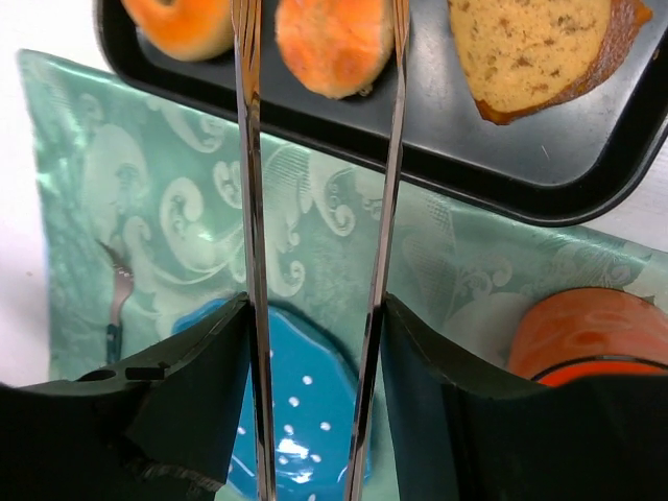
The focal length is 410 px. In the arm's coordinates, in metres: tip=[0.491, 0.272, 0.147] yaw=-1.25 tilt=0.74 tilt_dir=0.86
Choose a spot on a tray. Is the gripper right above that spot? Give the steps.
Tray: pixel (557, 167)
Spot straight below the gripper: (403, 239)
Gap right in the image: about 0.078 m
Gap up in the image: about 0.046 m
Image right, in the arm's axes = (cos(yaw), sin(yaw)) = (cos(-1.25), sin(-1.25)) = (0.315, -0.949)
Image up, in the arm's axes = (-sin(yaw), cos(yaw)) = (0.949, 0.315)
Move = gap right * image right + gap up * image up = 0.078 * (0.315, -0.949) + 0.046 * (0.949, 0.315) = (0.068, -0.060) m
Target = tip + move = (0.491, 0.272) + (0.068, -0.060) = (0.559, 0.212) m
Length of the move = sqrt(0.068^2 + (-0.060)^2) = 0.091 m
Lined up (within 0.02 m)? 0.091 >= 0.02, so no
